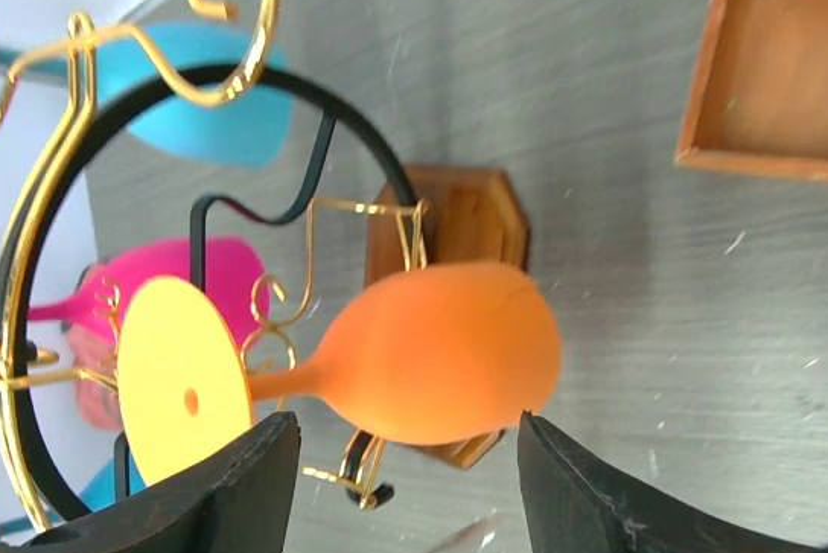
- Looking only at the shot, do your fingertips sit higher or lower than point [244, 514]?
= higher
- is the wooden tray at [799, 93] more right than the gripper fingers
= yes
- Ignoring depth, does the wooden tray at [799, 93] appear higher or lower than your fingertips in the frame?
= higher
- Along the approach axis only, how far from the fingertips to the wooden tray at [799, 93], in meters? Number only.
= 0.196
